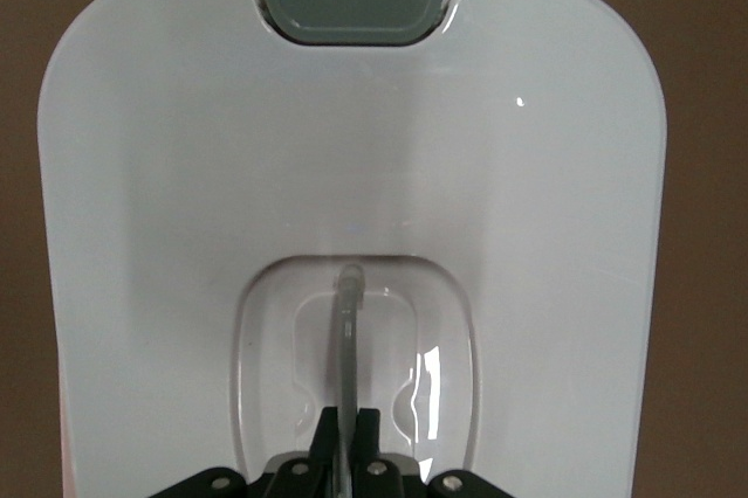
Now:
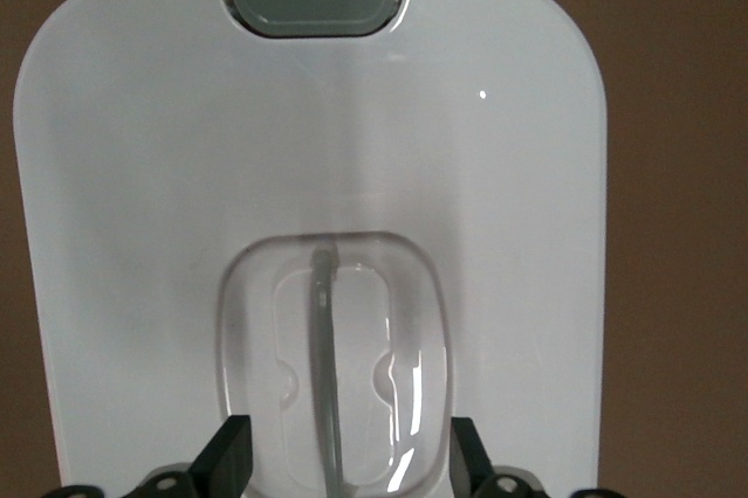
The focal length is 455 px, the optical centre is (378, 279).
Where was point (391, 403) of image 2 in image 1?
[411, 436]
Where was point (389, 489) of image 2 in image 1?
out of view
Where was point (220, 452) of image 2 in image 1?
on the gripper
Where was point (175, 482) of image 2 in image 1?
on the gripper
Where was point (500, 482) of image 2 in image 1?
on the gripper
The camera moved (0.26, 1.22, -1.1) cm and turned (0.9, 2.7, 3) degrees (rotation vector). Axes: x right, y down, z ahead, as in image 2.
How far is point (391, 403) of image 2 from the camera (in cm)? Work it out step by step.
Same point in image 1: (411, 436)
Lens distortion: small
Without the rotation = (411, 436) rotated by (-0.9, -2.7, -3) degrees = (398, 442)
Disparity in y = 442 − 403 = 39 px
Pixels from centre = 442 − 279 = 163 px
Depth = (focal length × move down − pixels from centre × move ahead) ÷ disparity = (455 × 1.22 − 163 × (-1.1)) ÷ 39 = (555.1 − (-179.3)) ÷ 39 = 734.4 ÷ 39 = 18.8 cm
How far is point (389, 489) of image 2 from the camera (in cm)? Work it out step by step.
Same point in image 1: out of view, so can't triangulate
Estimated depth ≈ 20.0 cm
